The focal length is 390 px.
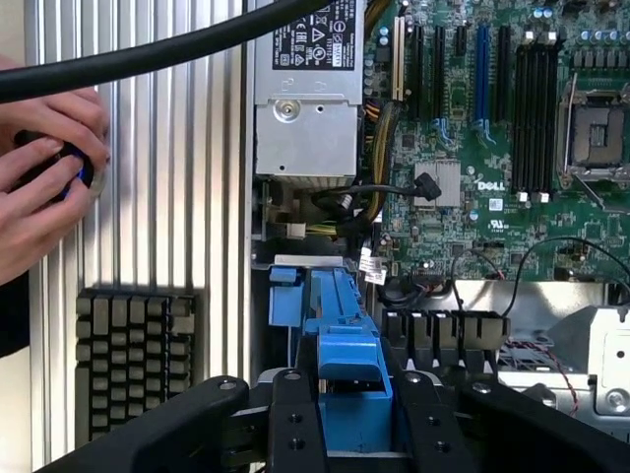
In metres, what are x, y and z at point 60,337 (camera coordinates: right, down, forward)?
(-0.283, 0.108, 0.427)

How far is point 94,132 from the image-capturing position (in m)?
0.38

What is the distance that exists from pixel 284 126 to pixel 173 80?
23.6 centimetres

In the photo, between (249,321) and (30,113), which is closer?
(249,321)

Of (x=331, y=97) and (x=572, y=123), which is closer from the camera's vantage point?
(x=331, y=97)

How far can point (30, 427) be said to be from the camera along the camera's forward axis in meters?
0.48

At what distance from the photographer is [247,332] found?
0.24m

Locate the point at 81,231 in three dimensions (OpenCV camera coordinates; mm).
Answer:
(-256, -11, 421)

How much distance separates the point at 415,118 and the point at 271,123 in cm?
19.2

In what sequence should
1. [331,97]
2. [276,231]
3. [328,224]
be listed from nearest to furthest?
[331,97] → [276,231] → [328,224]

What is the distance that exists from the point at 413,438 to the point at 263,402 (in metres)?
0.04

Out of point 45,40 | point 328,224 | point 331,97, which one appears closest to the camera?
point 331,97

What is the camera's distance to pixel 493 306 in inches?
15.71

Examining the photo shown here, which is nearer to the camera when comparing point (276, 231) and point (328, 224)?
point (276, 231)

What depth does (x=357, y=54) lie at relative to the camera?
23.5 centimetres

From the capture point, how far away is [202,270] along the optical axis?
41.7 centimetres

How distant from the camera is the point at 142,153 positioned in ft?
1.36

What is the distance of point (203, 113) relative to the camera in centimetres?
40.9

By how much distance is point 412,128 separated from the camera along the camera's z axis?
0.38 m

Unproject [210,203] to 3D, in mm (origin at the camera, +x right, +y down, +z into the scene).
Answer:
(-112, -40, 414)

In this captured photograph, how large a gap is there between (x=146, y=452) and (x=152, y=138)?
15.51 inches

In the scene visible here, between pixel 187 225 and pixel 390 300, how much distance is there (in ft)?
0.74

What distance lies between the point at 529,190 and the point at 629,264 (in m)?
0.13
